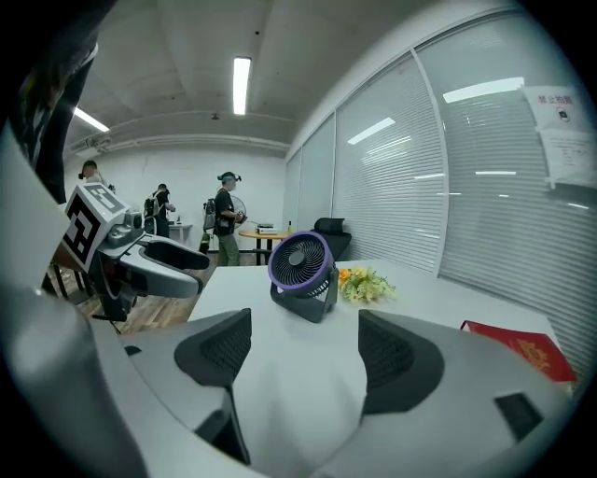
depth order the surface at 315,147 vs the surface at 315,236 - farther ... surface at 315,147
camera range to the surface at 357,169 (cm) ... 113.7
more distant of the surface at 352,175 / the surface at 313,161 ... surface at 313,161
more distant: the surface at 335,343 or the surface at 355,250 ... surface at 355,250
